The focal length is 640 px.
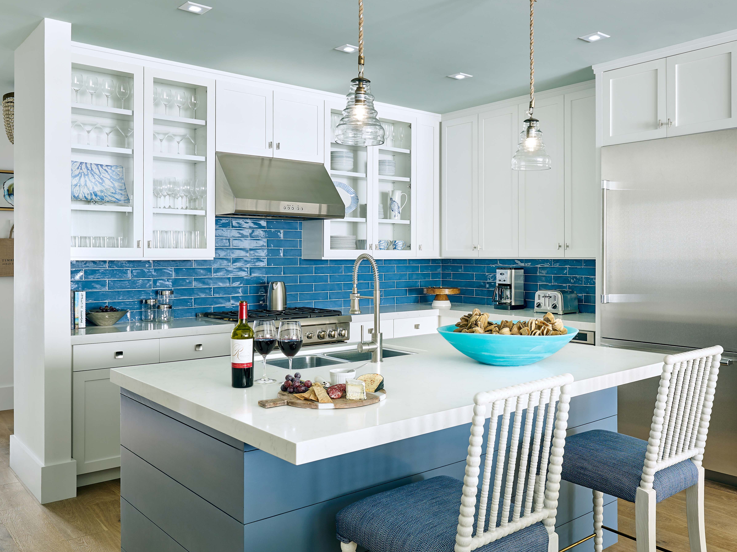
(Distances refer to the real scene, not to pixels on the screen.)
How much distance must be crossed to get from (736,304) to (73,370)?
3711mm

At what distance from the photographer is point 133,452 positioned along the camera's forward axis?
7.89 ft

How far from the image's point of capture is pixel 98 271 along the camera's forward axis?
171 inches

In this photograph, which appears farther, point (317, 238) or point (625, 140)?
point (317, 238)

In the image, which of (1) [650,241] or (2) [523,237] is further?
(2) [523,237]

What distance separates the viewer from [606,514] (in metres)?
2.82

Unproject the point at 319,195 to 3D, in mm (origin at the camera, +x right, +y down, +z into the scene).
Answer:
(-353, -587, 4702)

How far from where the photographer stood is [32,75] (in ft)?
12.4

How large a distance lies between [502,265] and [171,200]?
277 centimetres

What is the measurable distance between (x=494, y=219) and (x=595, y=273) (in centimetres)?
94

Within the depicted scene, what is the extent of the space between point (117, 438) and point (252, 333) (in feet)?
7.30

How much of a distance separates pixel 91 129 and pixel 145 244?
0.78 meters

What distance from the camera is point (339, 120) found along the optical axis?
14.0 feet

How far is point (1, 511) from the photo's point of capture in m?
3.51

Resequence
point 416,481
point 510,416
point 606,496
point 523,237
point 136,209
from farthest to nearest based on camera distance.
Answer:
point 523,237
point 136,209
point 606,496
point 416,481
point 510,416

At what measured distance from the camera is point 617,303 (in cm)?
397

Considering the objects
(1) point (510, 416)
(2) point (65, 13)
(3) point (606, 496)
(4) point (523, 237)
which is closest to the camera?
(1) point (510, 416)

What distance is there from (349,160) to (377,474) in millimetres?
3515

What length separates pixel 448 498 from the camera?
1.81 meters

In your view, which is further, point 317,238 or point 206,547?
point 317,238

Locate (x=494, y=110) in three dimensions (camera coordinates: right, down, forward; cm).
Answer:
(103, -136, 521)

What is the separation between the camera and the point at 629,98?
12.9ft

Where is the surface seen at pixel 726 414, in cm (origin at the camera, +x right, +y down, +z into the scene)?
(202, 78, 348)
